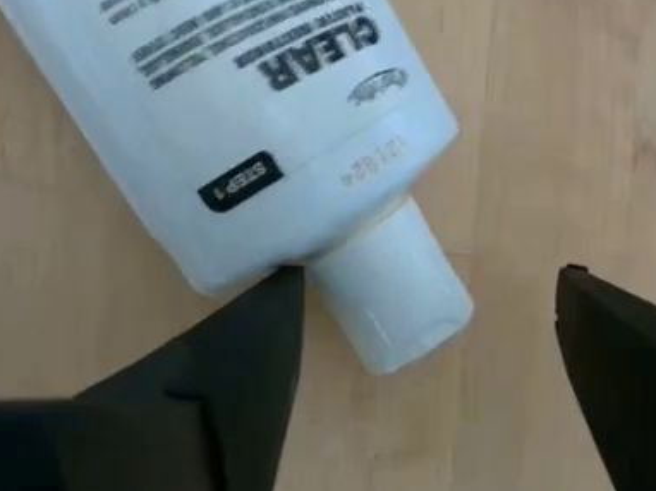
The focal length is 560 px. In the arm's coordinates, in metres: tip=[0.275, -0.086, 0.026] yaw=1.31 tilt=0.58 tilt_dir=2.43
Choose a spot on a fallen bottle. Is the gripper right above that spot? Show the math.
Fallen bottle: at (201, 71)
Spot straight below the gripper: (431, 290)
Gap right in the picture: about -0.045 m
Gap up in the picture: about 0.034 m
Picture right, in the arm's axes = (cos(yaw), sin(yaw)) = (cos(1.31), sin(1.31)) = (0.258, 0.966)
Picture up, in the arm's axes = (-sin(yaw), cos(yaw)) = (-0.966, 0.258)
Move = gap right * picture right + gap up * picture up = -0.045 * (0.258, 0.966) + 0.034 * (-0.966, 0.258) = (-0.044, -0.035) m
Target = tip + move = (0.275, -0.086) + (-0.044, -0.035) = (0.231, -0.121) m
Distance to move = sqrt((-0.044)^2 + (-0.035)^2) = 0.056 m
Lined up (within 0.02 m)? 0.056 >= 0.02, so no
